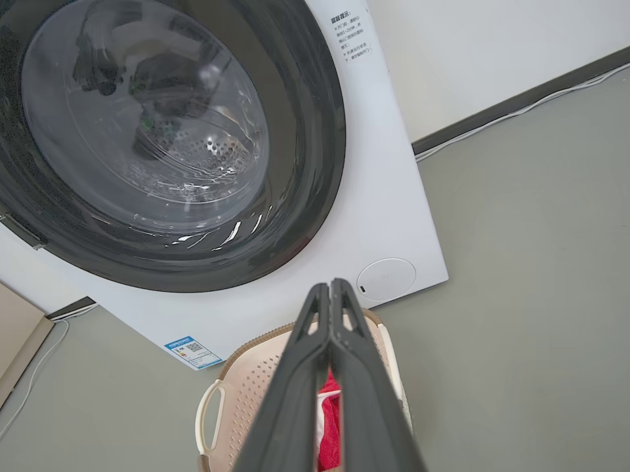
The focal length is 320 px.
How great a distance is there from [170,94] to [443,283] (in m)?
0.548

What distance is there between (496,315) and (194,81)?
0.568 m

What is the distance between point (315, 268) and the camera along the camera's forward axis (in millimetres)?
561

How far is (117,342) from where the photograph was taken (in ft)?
3.412

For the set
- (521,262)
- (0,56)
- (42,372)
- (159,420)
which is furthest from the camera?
(42,372)

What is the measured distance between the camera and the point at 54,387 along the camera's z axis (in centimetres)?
104.4

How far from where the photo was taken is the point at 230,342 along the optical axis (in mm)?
681

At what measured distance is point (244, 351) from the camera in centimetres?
54.3

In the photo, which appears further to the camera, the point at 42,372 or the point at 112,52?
the point at 42,372

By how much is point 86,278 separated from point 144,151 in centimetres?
25.6

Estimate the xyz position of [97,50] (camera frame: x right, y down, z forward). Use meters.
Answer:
(-0.249, -0.212, 0.366)

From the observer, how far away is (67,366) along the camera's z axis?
1.099 m

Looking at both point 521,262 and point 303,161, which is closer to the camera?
point 303,161

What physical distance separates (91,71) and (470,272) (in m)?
0.661

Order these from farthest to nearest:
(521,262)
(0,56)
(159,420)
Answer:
1. (159,420)
2. (521,262)
3. (0,56)

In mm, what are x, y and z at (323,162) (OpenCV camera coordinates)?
(12, -94, 419)

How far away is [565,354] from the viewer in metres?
0.434

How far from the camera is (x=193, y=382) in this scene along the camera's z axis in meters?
0.760

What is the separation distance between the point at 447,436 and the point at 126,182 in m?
0.583

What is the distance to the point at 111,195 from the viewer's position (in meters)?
0.478

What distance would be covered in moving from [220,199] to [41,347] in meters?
1.359

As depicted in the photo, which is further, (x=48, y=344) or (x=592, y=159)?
(x=48, y=344)

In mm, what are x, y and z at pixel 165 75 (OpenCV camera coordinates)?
(-182, -196, 395)
